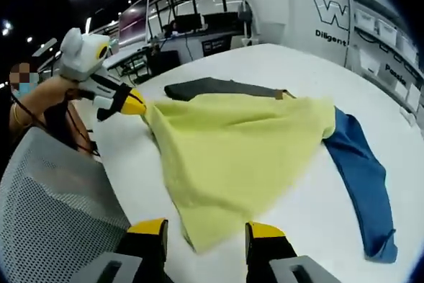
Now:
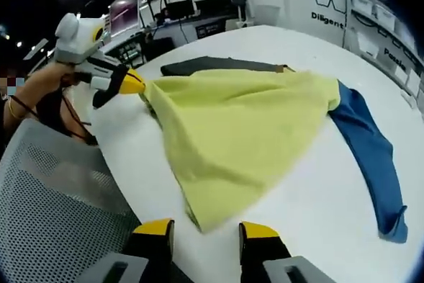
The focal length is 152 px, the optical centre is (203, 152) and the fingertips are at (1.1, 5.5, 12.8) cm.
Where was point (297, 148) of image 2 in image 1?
[289, 178]
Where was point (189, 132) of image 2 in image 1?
[186, 159]
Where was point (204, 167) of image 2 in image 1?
[200, 194]
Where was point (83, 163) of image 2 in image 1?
[86, 177]
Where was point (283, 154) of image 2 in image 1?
[274, 183]
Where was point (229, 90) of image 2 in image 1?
[227, 116]
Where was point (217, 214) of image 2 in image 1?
[211, 238]
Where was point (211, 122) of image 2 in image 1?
[208, 150]
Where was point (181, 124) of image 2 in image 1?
[178, 150]
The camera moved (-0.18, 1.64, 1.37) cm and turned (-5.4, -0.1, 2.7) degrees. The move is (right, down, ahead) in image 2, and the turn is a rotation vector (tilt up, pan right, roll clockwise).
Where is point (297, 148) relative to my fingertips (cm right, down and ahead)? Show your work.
Match in image 1: (289, 178)
Lens distortion: too large to triangulate
Depth by eye ≈ 15.7 cm
Right of the camera ≈ 11.3 cm
Down from the camera ≈ -0.4 cm
From the fingertips = (right, down, depth) - fingertips = (11.3, -0.4, 15.7) - (1.1, 5.5, 12.8) = (10.2, -5.9, 2.9) cm
If I closed now, would that point be between the fingertips? no
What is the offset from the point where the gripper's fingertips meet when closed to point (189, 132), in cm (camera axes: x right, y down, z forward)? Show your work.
Match in image 1: (186, 159)
Lens distortion: too large to triangulate
Depth by eye ≈ 19.4 cm
Right of the camera = (x - centre x) × depth / focal length = (189 - 203) × 19.4 / 152 = -1.8 cm
Down from the camera = (y - centre y) × depth / focal length = (132 - 152) × 19.4 / 152 = -2.6 cm
From the fingertips = (right, down, depth) - fingertips = (-1.8, -2.6, 19.4) - (1.1, 5.5, 12.8) = (-2.9, -8.1, 6.6) cm
If I closed now, would that point be between the fingertips? no
